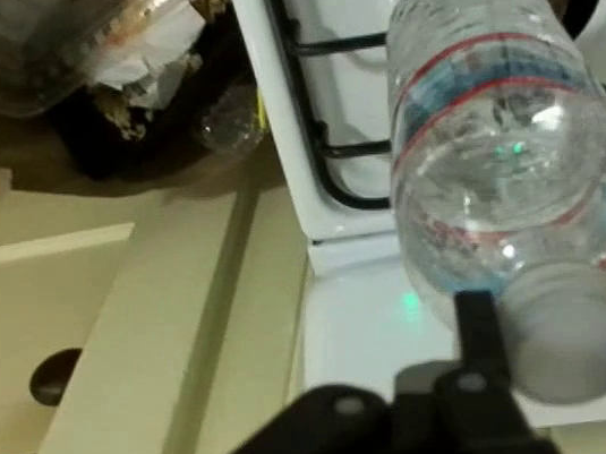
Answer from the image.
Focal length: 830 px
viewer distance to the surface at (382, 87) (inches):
18.1
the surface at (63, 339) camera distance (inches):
34.8
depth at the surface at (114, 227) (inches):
41.3
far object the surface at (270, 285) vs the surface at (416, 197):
surface at (270, 285)
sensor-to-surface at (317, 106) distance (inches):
18.4
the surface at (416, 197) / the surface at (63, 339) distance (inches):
29.5
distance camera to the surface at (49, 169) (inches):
25.4
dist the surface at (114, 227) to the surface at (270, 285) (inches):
17.6
